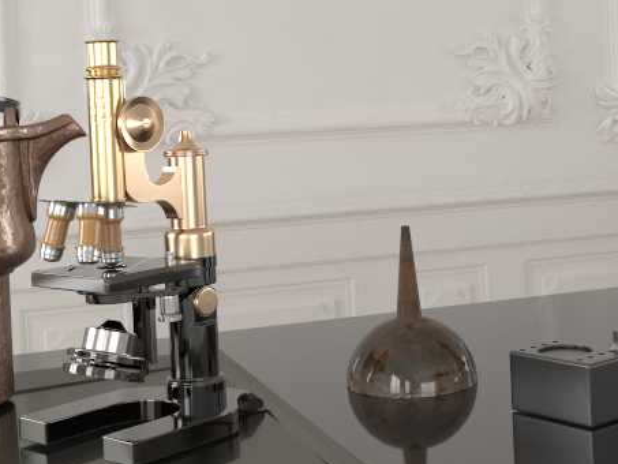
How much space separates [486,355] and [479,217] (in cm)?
280

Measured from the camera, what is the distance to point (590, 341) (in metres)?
1.15

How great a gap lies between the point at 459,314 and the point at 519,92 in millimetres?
2666

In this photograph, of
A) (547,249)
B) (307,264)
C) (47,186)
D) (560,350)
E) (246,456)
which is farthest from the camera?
(547,249)

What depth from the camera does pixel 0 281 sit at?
40.7 inches

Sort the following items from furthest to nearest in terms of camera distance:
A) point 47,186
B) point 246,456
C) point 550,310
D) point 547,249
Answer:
1. point 547,249
2. point 47,186
3. point 550,310
4. point 246,456

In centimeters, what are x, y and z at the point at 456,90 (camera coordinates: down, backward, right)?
(-46, -386, 48)

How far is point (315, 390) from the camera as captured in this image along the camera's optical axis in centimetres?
102

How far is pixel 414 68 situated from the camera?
3.81 meters

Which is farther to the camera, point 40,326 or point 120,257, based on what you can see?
point 40,326

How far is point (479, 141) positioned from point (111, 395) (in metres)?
3.03

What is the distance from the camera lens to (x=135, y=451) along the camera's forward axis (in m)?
0.84

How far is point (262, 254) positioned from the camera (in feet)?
12.1

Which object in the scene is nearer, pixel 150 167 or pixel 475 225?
pixel 150 167

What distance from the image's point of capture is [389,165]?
150 inches

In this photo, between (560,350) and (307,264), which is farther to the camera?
(307,264)

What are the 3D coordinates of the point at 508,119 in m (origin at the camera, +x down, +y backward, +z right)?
(-0.37, -3.89, 0.65)

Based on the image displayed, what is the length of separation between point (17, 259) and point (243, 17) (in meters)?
2.69

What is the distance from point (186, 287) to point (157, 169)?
2689 mm

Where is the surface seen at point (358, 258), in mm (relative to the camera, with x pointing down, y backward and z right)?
(81, -3787, 154)

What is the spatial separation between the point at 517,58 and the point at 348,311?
3.24ft

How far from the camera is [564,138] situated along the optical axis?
399 cm

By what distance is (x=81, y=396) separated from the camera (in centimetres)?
106
